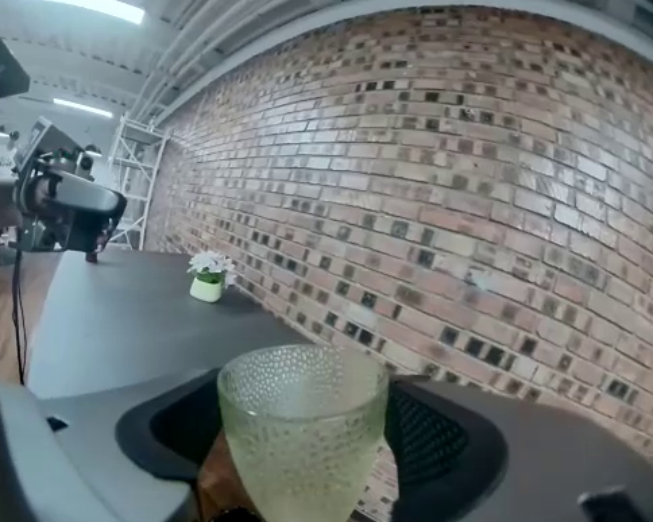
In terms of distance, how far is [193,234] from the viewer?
1.272m

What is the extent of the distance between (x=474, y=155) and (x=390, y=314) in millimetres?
541

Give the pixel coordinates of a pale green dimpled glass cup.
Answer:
(304, 452)

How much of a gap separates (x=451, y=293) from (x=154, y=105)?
447.8cm

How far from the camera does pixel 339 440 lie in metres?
0.058

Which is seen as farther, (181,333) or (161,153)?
(161,153)

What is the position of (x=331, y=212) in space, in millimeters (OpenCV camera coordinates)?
(18, -177, 732)

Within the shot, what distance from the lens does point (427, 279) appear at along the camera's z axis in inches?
22.17

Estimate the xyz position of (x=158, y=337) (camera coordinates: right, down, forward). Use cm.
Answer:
(-45.4, 20.8, 42.1)

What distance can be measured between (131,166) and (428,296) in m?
3.531

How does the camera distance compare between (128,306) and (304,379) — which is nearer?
(304,379)

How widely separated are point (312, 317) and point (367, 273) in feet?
0.884

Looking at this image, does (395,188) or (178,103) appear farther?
(178,103)

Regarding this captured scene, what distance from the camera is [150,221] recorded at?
197.8cm

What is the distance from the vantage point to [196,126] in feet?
4.824

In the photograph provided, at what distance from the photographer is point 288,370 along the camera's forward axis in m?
0.097

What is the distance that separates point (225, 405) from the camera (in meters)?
0.063

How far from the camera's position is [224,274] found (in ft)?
2.477
